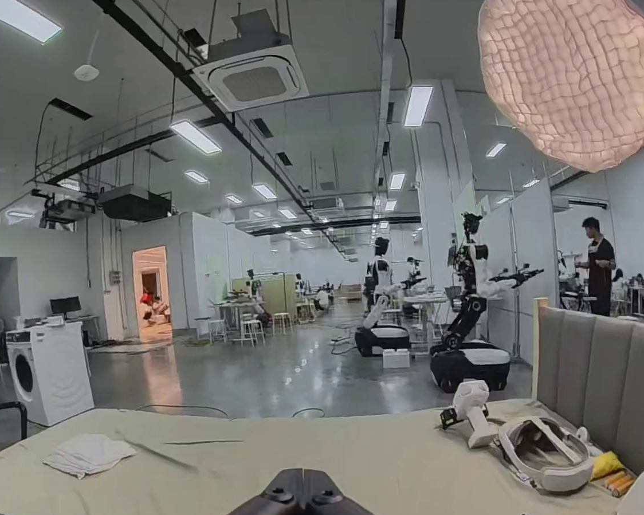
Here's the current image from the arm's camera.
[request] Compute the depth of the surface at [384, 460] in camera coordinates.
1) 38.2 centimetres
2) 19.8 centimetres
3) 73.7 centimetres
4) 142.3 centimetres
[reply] 3
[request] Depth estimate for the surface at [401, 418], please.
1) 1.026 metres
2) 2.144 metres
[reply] 1
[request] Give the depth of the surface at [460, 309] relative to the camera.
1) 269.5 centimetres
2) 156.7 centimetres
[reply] 1
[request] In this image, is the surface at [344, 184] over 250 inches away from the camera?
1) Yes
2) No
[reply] 1
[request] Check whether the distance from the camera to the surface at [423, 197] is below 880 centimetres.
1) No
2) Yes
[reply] 2
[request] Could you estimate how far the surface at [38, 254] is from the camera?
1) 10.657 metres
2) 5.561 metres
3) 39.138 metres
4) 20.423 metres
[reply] 2
